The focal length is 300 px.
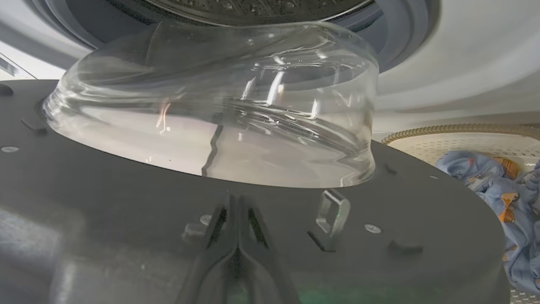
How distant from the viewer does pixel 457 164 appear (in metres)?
0.514

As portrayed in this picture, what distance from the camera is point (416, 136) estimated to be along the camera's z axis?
0.527 metres

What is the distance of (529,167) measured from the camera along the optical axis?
46.0 cm

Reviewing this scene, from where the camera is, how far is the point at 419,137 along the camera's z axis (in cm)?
52.8

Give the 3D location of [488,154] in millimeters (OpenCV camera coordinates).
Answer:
(326, 4, 495)

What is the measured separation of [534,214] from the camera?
38.3 centimetres

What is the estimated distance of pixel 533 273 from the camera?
41.5cm

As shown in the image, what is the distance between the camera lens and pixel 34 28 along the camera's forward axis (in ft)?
0.781

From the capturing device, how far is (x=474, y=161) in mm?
499

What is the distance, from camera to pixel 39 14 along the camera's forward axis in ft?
0.691
